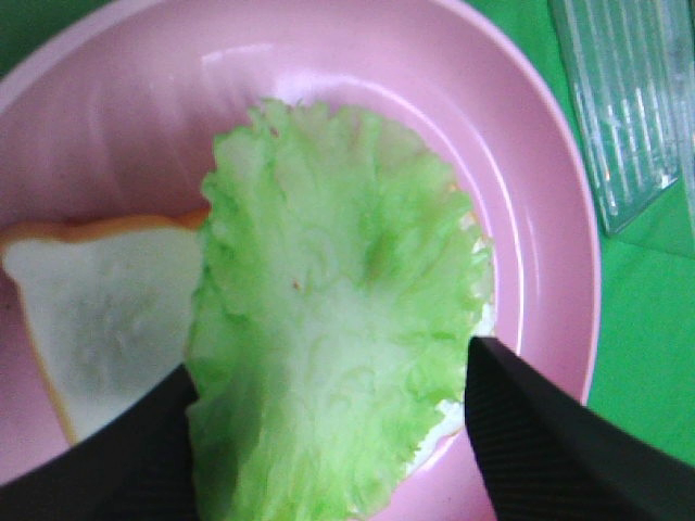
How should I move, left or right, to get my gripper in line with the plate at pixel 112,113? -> Left
